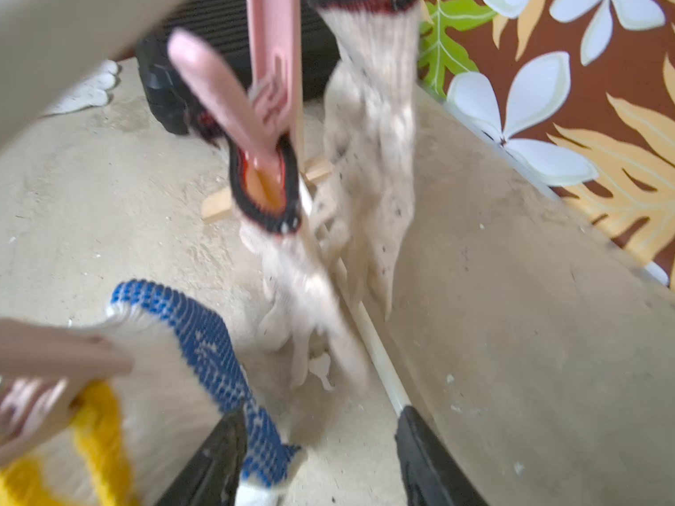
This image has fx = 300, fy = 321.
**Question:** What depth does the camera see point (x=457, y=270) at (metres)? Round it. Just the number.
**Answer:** 0.31

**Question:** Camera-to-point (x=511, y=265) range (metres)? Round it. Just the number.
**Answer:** 0.32

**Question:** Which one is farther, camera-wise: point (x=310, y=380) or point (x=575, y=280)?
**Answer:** point (x=575, y=280)

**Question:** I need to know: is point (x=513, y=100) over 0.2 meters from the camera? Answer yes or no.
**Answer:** yes

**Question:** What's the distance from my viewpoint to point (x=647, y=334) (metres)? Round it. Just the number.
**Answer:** 0.29

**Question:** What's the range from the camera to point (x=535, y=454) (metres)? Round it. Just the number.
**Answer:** 0.24

